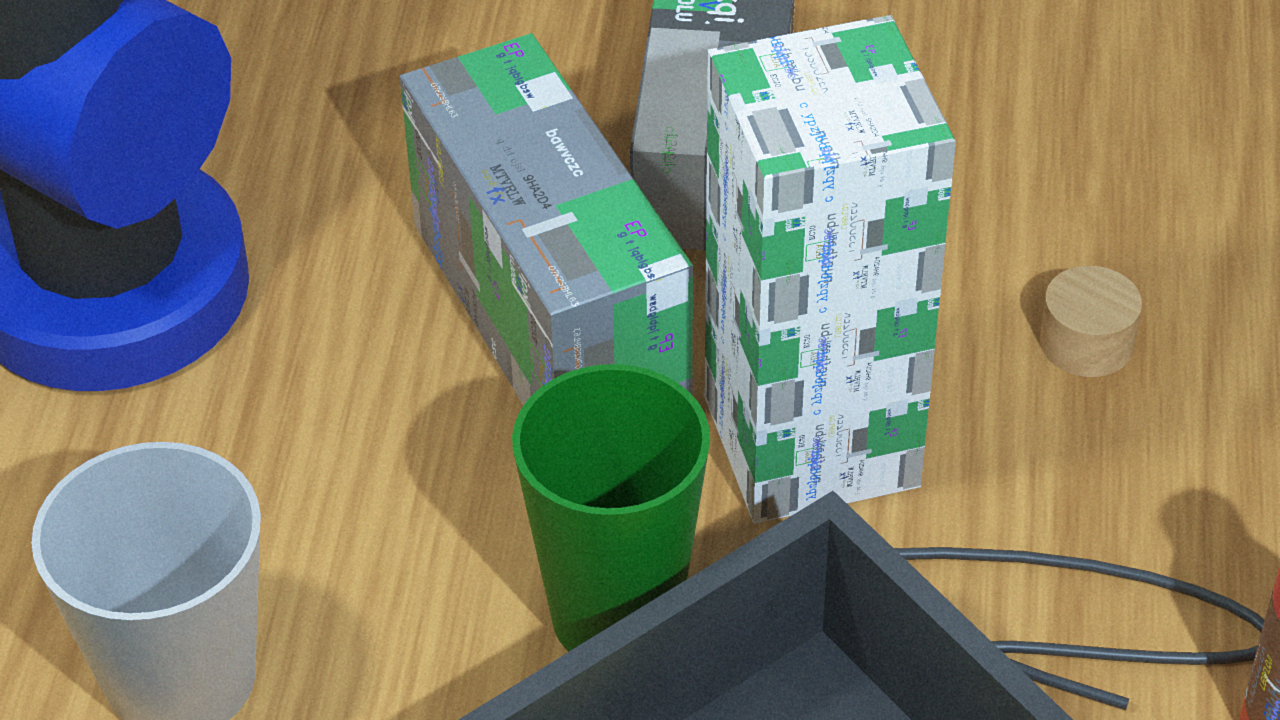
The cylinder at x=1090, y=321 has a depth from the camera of 118.2 cm.
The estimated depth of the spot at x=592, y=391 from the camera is 105.9 cm.
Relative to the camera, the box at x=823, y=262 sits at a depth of 103.6 cm.
